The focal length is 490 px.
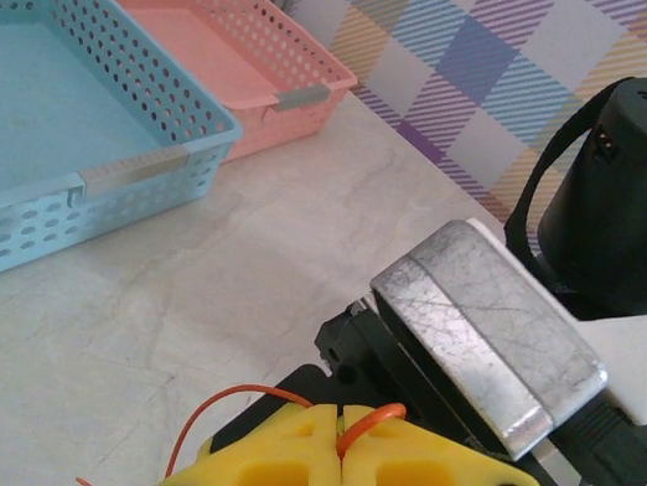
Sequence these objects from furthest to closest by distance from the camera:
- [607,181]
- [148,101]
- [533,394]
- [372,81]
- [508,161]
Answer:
[372,81]
[508,161]
[148,101]
[607,181]
[533,394]

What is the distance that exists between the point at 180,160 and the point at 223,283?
0.10 m

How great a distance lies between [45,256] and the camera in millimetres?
345

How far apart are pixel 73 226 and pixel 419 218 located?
0.37 metres

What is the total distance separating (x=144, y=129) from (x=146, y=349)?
0.23 m

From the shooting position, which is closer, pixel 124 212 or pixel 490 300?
pixel 490 300

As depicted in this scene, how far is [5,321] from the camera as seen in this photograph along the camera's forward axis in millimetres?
305

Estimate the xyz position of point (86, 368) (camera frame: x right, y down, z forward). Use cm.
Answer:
(-14.9, 7.9, 30.6)

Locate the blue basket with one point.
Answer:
[146, 171]

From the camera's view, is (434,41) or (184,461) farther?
(434,41)

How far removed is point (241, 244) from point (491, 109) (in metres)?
0.44

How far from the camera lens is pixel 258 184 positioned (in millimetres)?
491

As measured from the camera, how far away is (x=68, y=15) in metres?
0.48

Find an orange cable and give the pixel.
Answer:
(371, 418)

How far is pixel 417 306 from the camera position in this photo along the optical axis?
0.301ft

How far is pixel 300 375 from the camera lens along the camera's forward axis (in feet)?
0.46

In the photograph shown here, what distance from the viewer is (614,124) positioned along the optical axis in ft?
0.46

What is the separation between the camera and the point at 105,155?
1.397ft

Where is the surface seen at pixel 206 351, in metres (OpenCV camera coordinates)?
(-0.083, 0.077, 0.348)
